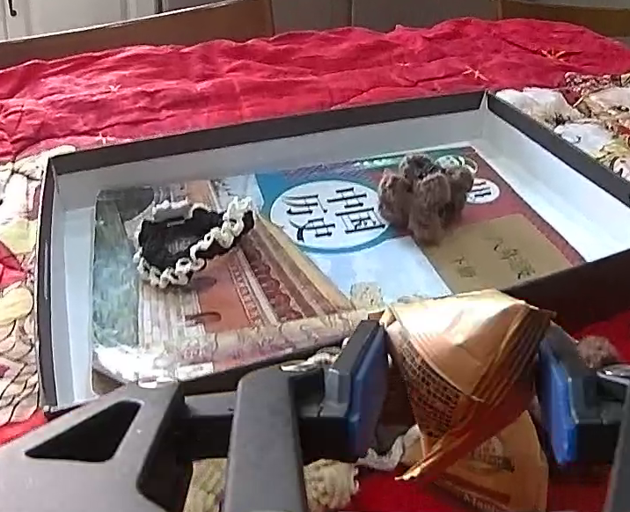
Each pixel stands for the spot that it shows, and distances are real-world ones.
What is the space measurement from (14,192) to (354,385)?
39.3cm

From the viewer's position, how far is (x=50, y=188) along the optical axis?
0.370 metres

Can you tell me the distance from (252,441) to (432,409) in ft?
0.203

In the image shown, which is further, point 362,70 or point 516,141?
point 362,70

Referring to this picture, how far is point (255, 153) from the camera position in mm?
429

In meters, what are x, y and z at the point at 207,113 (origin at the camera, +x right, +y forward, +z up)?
(-0.092, 0.530, 0.115)

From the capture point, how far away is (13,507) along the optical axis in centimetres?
6.8

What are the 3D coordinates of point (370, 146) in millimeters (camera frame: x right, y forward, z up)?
(38, 453, 76)

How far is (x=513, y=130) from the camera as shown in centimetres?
44.4

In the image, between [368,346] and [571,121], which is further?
[571,121]

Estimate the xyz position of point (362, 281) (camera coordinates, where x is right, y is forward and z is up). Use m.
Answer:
(0.024, 0.338, -0.013)

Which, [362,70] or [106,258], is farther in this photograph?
[362,70]

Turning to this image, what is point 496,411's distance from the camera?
0.134 m

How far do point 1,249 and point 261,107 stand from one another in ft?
0.831

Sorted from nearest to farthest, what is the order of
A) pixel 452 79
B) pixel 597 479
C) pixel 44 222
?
1. pixel 597 479
2. pixel 44 222
3. pixel 452 79

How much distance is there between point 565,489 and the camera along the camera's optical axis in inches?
8.92

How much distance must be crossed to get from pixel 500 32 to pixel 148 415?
71.4 cm

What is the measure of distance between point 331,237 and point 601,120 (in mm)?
299

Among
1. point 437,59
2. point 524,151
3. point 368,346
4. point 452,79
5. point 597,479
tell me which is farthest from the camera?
point 437,59

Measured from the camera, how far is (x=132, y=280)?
13.38 inches

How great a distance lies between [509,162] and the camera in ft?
1.426

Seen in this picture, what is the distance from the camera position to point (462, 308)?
0.138 meters

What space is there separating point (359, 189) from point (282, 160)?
0.194 ft
